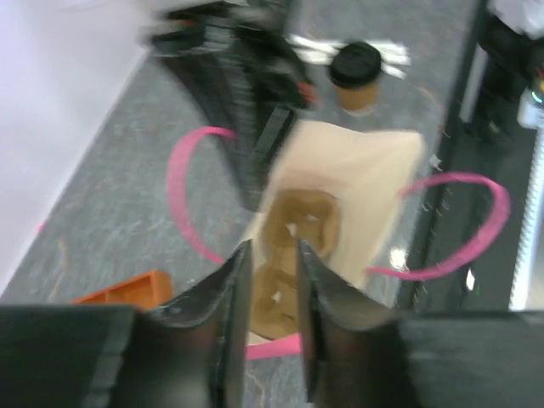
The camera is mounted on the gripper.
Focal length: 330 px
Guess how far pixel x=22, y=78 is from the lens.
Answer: About 62 cm.
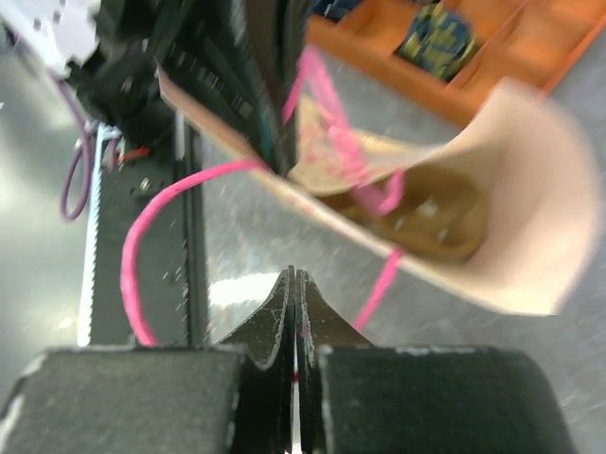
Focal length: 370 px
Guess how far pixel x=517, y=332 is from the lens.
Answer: About 36 cm.
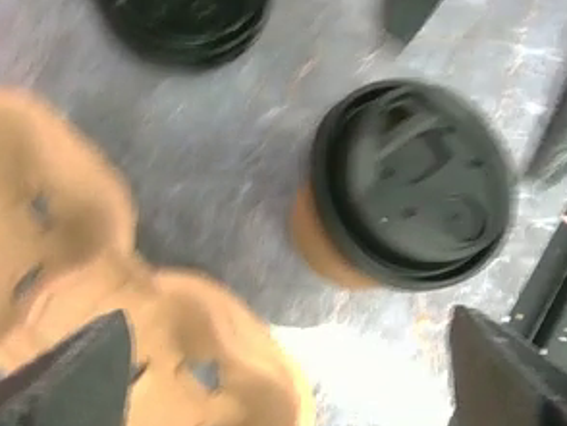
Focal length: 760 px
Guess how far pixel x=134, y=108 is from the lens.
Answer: About 38 cm.
